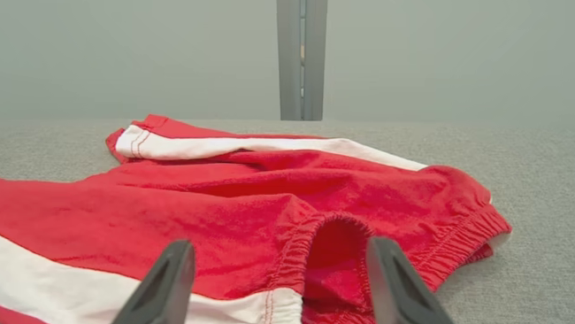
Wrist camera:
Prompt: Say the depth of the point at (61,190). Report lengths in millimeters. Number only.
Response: 261

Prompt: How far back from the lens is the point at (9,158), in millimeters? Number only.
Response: 380

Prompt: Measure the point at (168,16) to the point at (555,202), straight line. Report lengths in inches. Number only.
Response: 23.6

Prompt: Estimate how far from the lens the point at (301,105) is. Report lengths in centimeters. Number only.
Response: 76.3

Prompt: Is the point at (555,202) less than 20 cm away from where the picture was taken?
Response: No.

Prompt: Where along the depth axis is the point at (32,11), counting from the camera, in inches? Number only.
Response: 28.1

